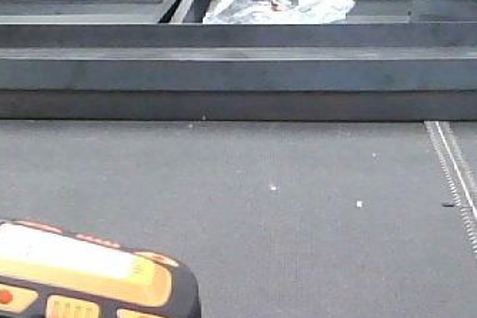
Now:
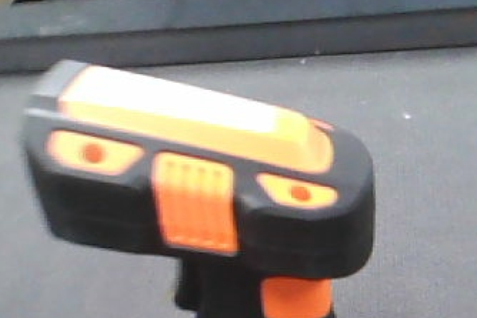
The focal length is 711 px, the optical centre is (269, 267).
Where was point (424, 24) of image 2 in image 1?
[294, 104]
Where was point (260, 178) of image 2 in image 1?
[118, 312]
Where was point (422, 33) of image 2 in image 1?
[292, 110]
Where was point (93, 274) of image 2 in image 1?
out of view
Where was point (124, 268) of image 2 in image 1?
out of view
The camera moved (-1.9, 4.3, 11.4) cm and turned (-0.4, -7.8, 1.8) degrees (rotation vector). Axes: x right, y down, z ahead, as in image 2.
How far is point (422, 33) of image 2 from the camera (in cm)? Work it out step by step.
In image 1: (292, 110)
Lens distortion: small
Without the rotation = (292, 110) rotated by (0.4, 7.8, -1.8) degrees = (385, 100)
Parallax in y = 100 - 33 = 67 px
Pixels from centre = 100 - 267 = -167 px
Depth = (focal length × move down - pixels from centre × move ahead) / parallax = (711 × 4.3 - (-167) × 11.4) / 67 = (3057.3 - (-1903.8)) / 67 = 4961.1 / 67 = 74.0 cm
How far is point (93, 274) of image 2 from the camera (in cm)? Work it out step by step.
In image 1: out of view, so can't triangulate
Depth by eye ≈ 47.2 cm
